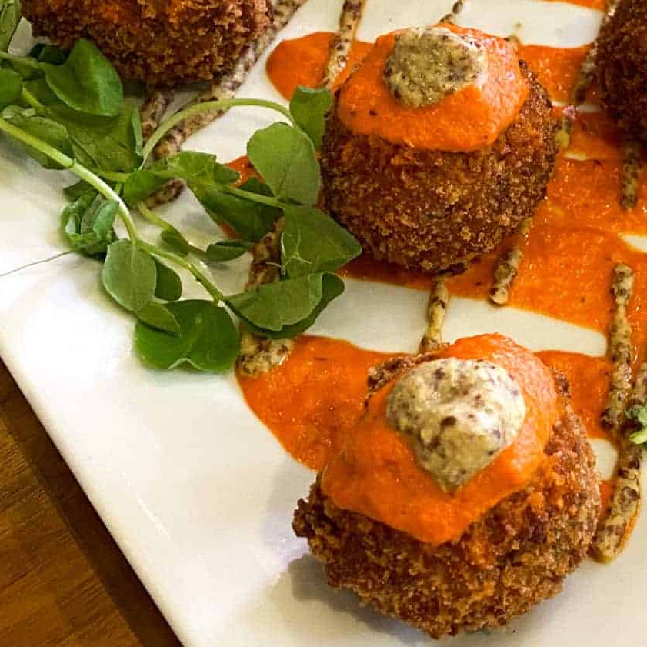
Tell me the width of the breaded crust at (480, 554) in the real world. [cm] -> 4.3 cm
